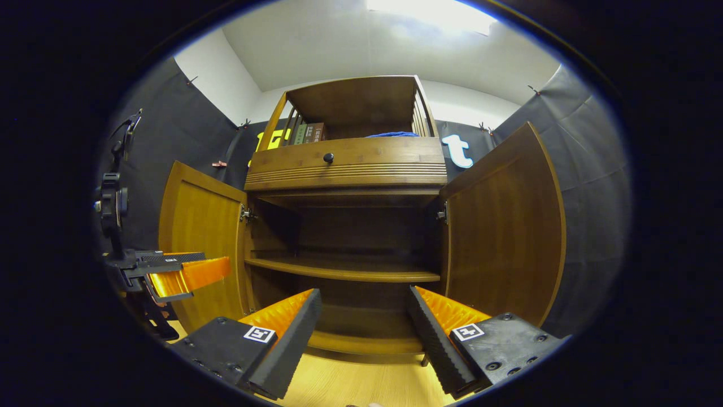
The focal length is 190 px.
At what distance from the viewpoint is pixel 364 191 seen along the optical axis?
1.401 feet

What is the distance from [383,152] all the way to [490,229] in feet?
1.034

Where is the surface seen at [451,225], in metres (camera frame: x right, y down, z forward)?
(0.184, 0.040, 0.342)

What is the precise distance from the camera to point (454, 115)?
1.427 metres

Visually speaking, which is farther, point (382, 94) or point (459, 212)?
point (382, 94)

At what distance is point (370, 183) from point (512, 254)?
0.324 meters

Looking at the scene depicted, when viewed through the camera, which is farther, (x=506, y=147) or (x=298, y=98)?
(x=298, y=98)

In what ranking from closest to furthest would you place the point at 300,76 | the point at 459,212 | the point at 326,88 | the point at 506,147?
the point at 506,147
the point at 459,212
the point at 326,88
the point at 300,76

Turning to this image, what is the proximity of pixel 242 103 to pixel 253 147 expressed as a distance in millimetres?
1164

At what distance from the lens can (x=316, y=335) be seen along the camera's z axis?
1.583 feet

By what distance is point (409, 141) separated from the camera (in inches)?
16.73

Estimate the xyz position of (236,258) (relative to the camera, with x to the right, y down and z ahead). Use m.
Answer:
(-0.346, 0.156, 0.395)

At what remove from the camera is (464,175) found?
28.4 cm

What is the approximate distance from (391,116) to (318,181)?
2.087ft

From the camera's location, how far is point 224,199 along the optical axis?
1.220ft

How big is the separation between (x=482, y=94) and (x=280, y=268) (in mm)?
2814

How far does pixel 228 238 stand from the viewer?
0.377 m

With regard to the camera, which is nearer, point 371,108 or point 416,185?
point 416,185

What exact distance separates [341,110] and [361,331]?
1.099 meters

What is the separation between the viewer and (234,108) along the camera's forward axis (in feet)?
4.282

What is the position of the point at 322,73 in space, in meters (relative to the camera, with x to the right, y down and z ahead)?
(-0.474, -1.816, 1.549)

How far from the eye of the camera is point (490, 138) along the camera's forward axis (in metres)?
1.039

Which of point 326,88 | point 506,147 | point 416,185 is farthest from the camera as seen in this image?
point 326,88
